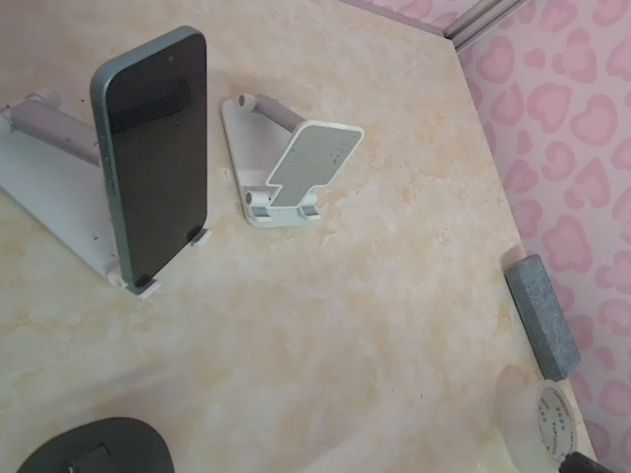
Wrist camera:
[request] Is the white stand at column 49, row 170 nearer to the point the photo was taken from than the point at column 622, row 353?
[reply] yes
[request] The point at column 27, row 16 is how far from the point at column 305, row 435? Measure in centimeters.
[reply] Roughly 34.1 cm in a straight line.
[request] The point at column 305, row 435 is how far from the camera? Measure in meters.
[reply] That's 0.408 m.
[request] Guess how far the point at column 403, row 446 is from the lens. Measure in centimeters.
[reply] Around 45.7 cm.
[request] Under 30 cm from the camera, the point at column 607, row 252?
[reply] no
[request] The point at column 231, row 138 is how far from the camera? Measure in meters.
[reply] Looks like 0.454 m.
